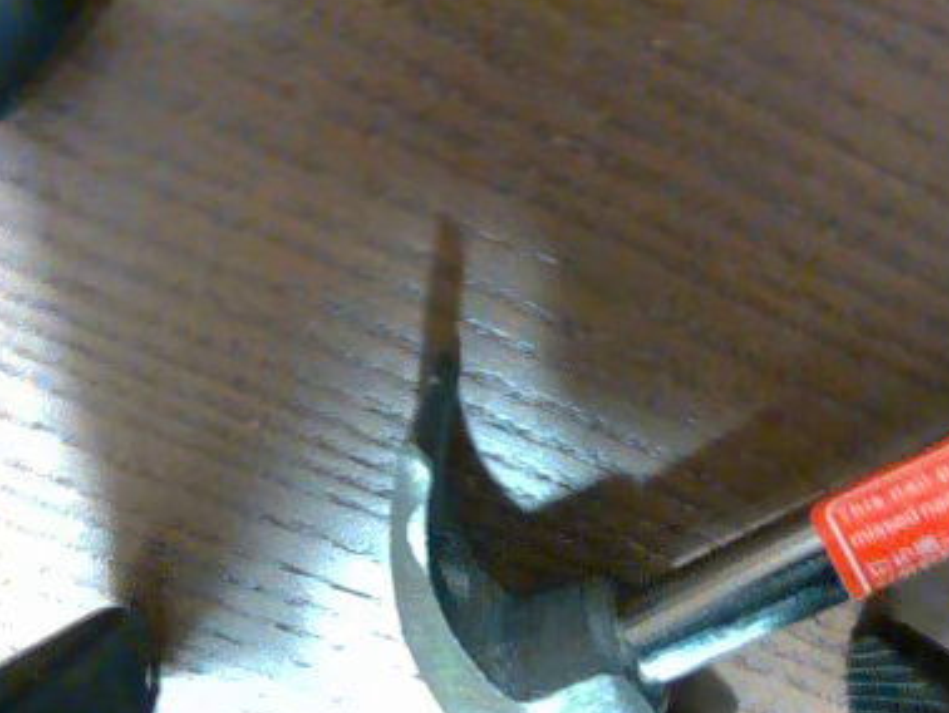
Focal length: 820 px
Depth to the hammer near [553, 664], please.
8.0 cm
